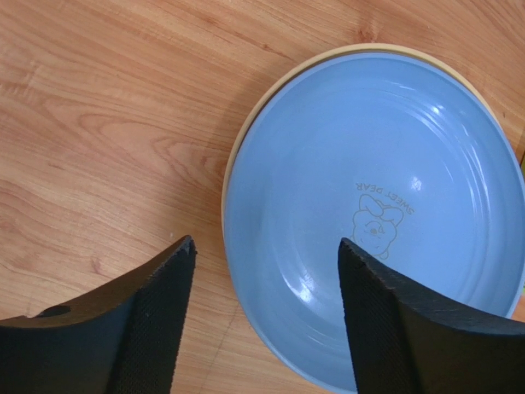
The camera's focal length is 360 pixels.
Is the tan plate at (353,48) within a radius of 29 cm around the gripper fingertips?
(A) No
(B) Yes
B
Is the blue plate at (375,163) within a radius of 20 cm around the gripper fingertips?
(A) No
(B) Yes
B
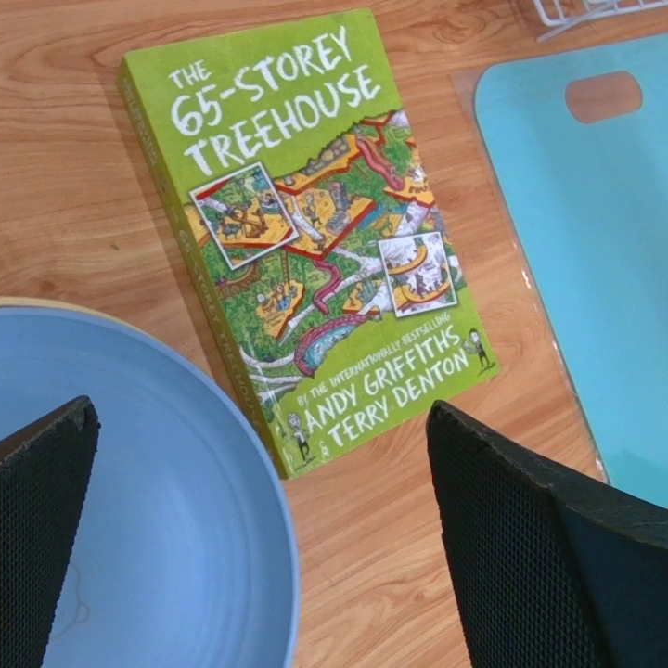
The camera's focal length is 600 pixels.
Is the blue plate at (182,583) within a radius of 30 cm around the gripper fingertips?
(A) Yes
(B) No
A
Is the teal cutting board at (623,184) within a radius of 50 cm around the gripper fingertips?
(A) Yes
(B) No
A
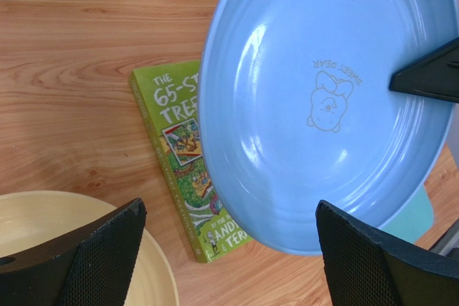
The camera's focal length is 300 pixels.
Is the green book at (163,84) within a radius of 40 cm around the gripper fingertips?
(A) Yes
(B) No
A
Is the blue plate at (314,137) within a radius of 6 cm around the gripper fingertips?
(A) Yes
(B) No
B
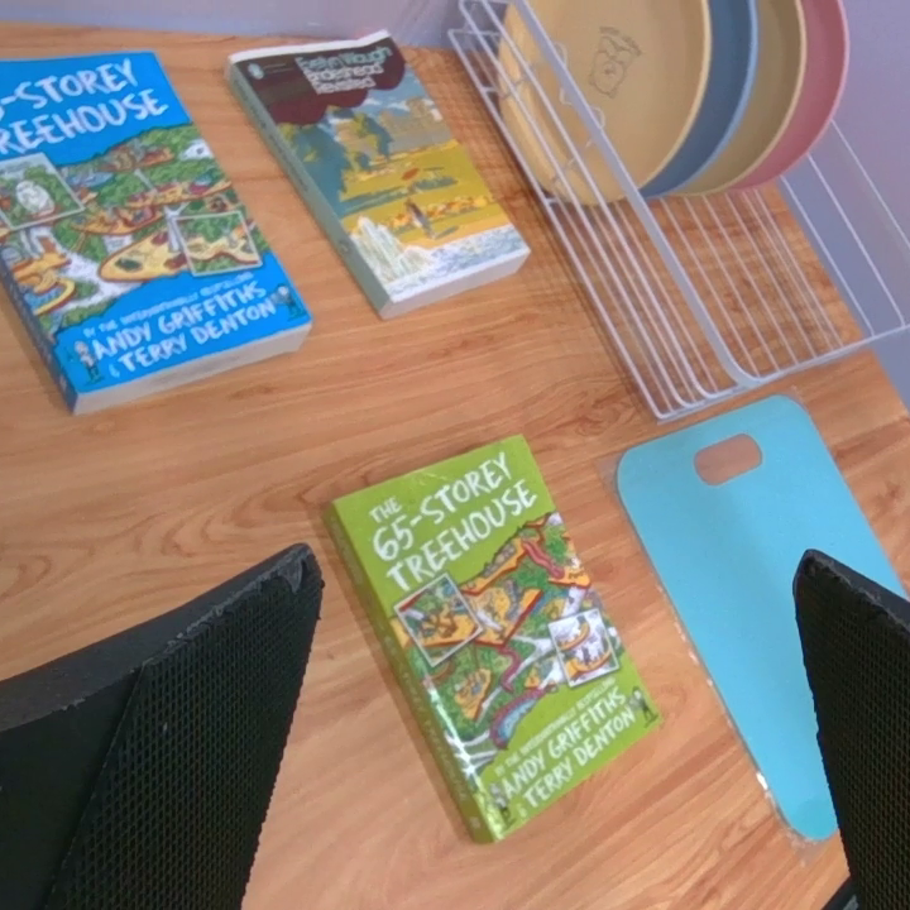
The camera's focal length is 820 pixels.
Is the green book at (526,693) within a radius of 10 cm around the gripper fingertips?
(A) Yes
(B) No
B
